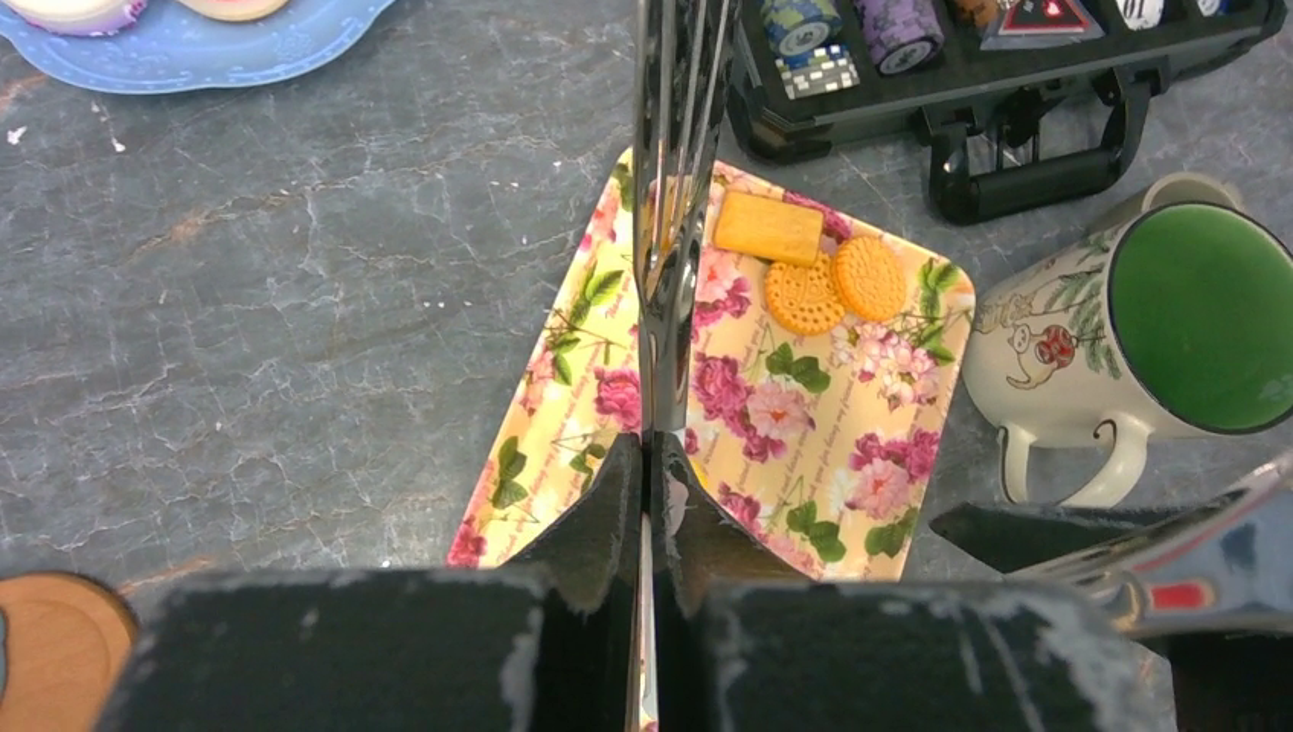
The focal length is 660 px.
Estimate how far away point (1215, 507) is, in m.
0.154
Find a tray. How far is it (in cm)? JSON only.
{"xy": [182, 52], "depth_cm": 34.3}
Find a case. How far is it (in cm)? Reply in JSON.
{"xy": [981, 92], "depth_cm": 34.6}
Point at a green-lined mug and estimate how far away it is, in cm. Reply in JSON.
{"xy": [1156, 305], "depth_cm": 34.0}
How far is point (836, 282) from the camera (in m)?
0.348
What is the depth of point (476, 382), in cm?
34.0
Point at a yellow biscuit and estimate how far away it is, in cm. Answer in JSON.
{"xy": [805, 305], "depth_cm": 35.1}
